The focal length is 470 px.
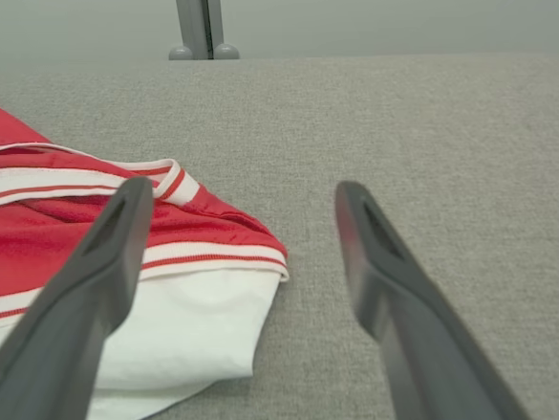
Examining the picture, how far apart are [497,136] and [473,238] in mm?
99

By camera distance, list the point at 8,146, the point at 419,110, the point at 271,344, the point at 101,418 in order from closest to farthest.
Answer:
1. the point at 101,418
2. the point at 271,344
3. the point at 8,146
4. the point at 419,110

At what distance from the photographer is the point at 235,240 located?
22.4 centimetres

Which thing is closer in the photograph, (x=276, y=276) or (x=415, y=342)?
(x=415, y=342)

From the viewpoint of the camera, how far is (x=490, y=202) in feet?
0.880

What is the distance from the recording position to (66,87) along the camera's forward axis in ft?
1.250

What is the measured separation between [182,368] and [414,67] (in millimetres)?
324

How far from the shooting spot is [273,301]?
0.222 m

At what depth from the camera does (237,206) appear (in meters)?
0.263

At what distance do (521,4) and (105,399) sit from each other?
69.2 cm

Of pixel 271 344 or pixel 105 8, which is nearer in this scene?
pixel 271 344

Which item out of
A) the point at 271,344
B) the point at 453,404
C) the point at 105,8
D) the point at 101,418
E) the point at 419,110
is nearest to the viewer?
the point at 453,404

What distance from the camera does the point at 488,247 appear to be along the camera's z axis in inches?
9.66

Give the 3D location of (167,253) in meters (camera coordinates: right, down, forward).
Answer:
(-0.051, 0.019, 0.212)

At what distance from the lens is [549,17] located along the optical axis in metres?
0.640

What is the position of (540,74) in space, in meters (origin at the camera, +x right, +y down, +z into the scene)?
(0.213, -0.112, 0.386)

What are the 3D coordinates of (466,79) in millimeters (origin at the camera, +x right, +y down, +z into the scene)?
(150, -105, 377)

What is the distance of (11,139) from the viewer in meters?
0.287

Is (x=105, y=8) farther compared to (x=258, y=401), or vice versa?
(x=105, y=8)

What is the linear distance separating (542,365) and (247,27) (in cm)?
59.7

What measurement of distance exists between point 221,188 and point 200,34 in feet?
1.606

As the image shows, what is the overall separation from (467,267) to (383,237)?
0.161m

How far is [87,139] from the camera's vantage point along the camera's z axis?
31.3 centimetres
